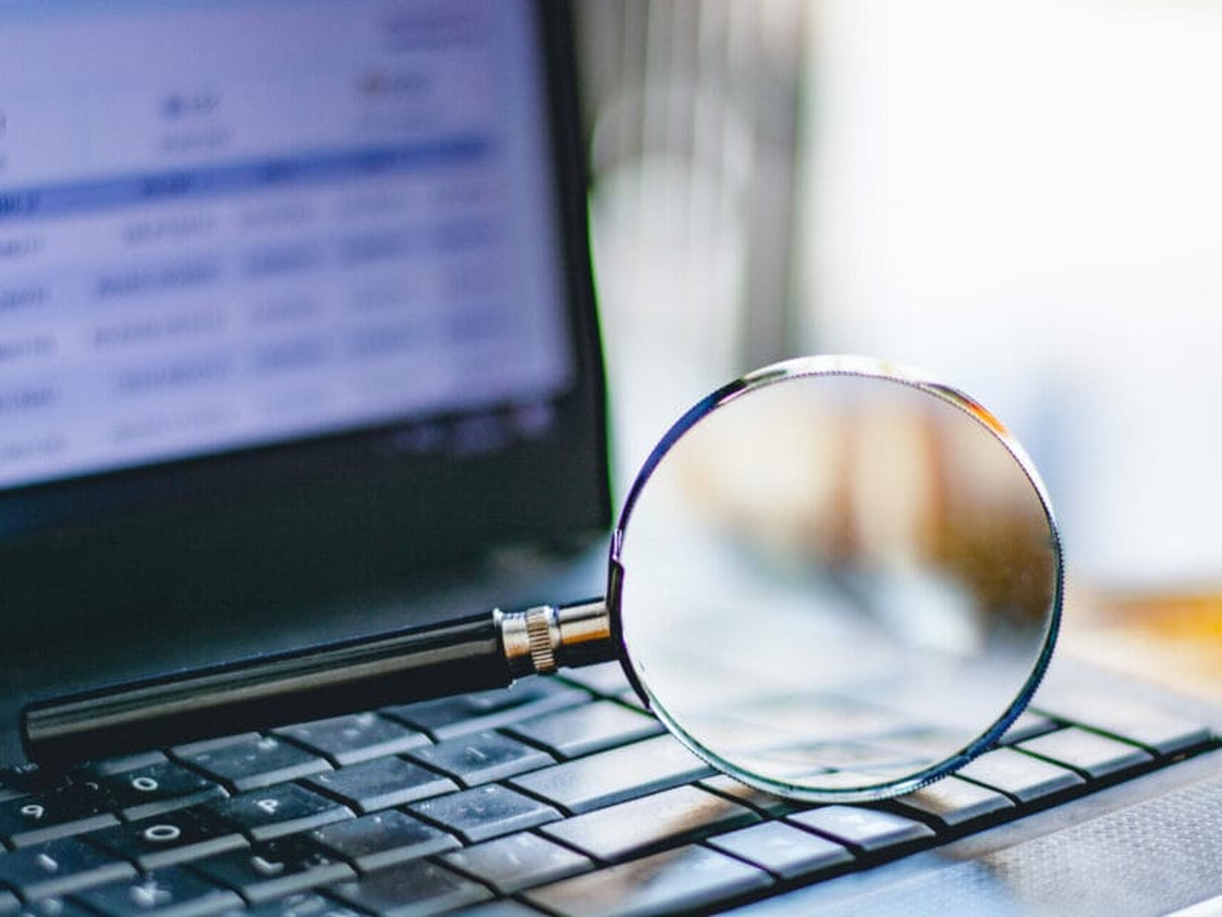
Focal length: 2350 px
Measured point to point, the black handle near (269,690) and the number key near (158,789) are 2 cm apart.
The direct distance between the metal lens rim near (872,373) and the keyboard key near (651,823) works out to 7 cm.
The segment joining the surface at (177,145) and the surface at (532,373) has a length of 8 cm.
